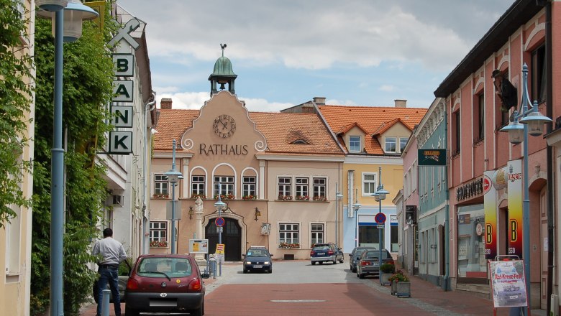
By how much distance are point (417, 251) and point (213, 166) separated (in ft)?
84.0

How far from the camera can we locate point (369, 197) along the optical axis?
73.7 meters

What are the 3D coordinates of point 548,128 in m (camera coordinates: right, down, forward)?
(5.96, -0.66, 20.45)

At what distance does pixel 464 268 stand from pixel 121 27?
50.2ft

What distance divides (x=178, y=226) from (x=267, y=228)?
671 cm

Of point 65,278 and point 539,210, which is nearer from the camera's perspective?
point 65,278

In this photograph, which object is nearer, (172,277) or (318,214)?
(172,277)

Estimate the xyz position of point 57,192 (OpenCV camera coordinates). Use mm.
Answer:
(-2850, 445, 11727)

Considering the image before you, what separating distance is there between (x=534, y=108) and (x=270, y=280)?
27.6 metres

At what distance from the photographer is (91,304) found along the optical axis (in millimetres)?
22875

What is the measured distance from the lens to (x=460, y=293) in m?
31.0

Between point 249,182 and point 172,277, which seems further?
point 249,182

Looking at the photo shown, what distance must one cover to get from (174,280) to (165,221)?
1940 inches

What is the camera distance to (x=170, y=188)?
68.8m

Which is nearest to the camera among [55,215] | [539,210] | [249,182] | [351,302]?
[55,215]

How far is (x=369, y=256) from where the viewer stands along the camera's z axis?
145 ft

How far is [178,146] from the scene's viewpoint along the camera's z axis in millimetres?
69750

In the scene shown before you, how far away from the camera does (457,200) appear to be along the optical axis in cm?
3225

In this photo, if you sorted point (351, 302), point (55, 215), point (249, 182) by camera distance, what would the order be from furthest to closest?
point (249, 182), point (351, 302), point (55, 215)

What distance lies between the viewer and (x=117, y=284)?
18.9m

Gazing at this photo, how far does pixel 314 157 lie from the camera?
71188 millimetres

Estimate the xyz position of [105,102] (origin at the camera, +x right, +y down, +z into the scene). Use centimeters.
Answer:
(-366, -116, 1919)

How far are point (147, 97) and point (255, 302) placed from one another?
21.8 meters
